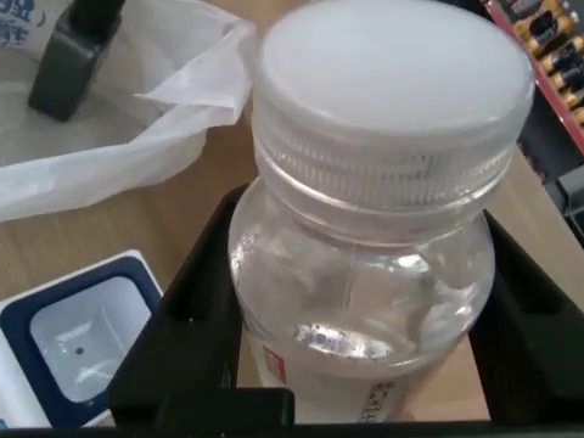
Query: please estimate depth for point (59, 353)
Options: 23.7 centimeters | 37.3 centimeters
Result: 23.7 centimeters
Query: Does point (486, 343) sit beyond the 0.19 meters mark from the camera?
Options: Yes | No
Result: No
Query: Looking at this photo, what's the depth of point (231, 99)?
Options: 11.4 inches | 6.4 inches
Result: 11.4 inches
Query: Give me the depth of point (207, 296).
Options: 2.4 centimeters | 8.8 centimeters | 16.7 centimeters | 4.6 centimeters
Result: 8.8 centimeters
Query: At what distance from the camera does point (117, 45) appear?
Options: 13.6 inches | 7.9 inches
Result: 13.6 inches
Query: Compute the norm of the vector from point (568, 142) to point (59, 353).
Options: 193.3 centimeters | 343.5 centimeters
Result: 193.3 centimeters
